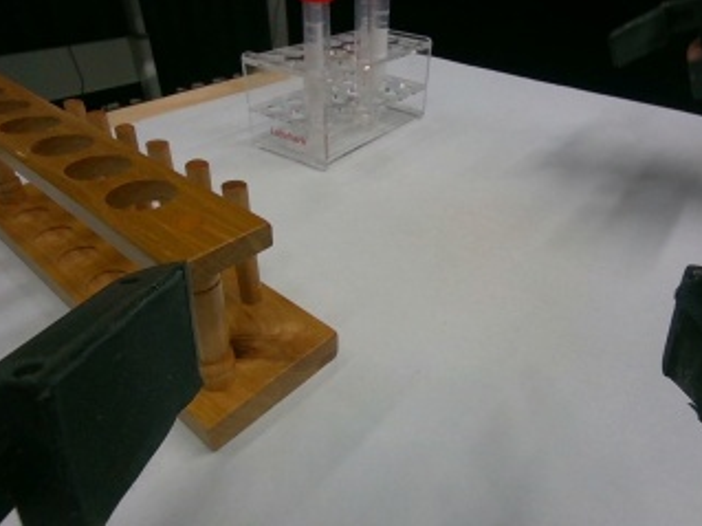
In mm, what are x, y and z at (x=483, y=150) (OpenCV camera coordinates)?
(116, -98, 409)

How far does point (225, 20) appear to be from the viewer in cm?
239.3

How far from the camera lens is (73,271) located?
0.806ft

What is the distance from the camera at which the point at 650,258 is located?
280 mm

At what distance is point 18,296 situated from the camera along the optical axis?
0.256 metres

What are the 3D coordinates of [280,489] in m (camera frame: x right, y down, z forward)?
(-0.025, 0.080, 0.171)

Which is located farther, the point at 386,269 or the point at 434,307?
the point at 386,269

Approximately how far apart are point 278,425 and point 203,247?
8.7 centimetres

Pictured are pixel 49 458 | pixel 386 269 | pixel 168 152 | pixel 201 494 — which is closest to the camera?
pixel 49 458

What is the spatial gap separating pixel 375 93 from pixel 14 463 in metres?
0.390

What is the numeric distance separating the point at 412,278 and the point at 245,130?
0.816ft

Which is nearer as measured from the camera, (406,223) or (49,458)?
(49,458)

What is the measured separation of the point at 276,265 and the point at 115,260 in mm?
81

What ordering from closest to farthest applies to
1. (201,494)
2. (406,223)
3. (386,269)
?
(201,494)
(386,269)
(406,223)

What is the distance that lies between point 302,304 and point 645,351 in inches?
6.72

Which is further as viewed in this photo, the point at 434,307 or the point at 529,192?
the point at 529,192

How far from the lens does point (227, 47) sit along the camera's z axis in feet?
8.069

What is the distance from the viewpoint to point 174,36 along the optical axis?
2.239 m

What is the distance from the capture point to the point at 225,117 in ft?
1.517

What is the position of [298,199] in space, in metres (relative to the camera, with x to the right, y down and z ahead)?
(-0.036, -0.045, 0.339)

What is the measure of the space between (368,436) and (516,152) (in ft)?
1.006

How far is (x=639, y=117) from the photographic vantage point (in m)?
0.484

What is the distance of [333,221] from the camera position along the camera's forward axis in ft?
1.037
